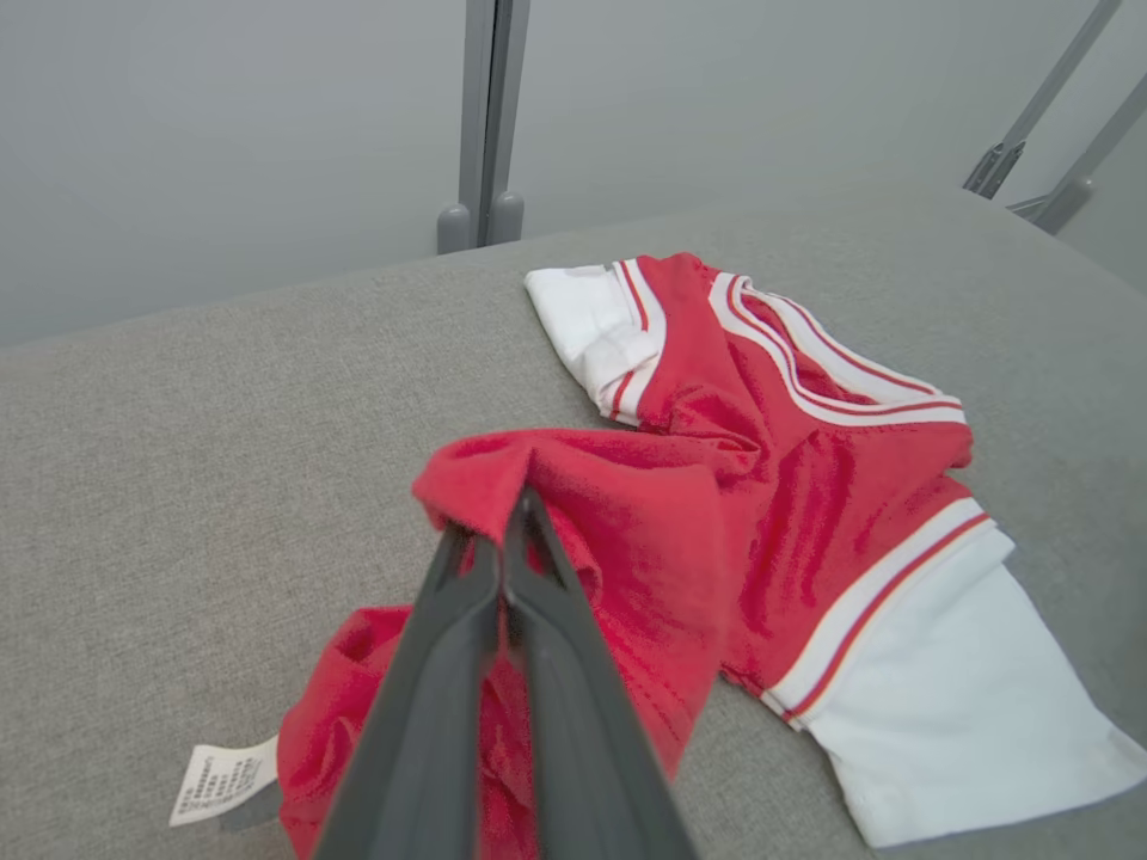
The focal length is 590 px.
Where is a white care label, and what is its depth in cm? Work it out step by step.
Pixel: (222, 781)
Endpoints: (218, 747), (227, 812)
Span in pixels = sqrt((227 - 218)**2 + (812 - 747)**2) = 66 px
Actual span ~ 1.9 cm
Distance = focal length * actual span / span in pixels = 590 * 1.9 / 66 = 17.0 cm
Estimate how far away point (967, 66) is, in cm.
84.6
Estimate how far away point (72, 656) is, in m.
0.201
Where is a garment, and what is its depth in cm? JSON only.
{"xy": [821, 501], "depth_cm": 26.1}
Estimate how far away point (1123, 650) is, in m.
0.253
